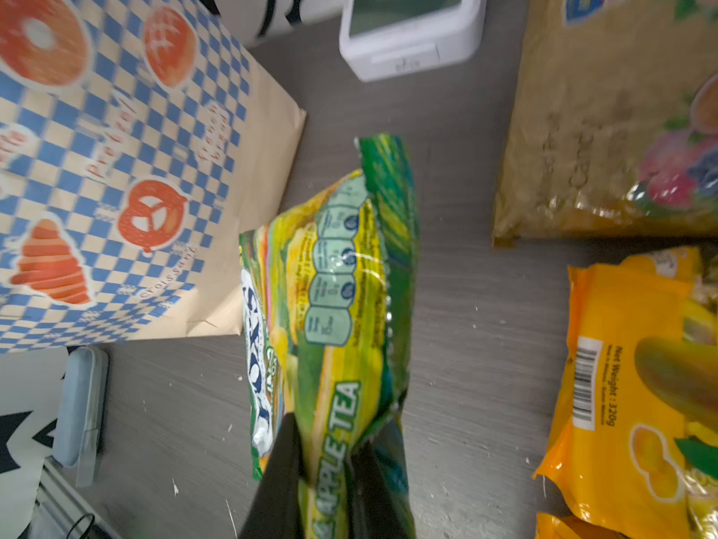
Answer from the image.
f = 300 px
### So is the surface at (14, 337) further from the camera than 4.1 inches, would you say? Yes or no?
Yes.

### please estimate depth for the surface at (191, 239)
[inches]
11.2 inches, roughly.

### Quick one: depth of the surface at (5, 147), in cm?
The camera is 16.9 centimetres from the surface at (5, 147).

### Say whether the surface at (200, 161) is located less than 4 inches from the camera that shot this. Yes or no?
No.

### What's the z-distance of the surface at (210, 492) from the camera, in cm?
The camera is 37.2 centimetres from the surface at (210, 492).

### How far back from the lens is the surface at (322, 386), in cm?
Its depth is about 7.5 centimetres.

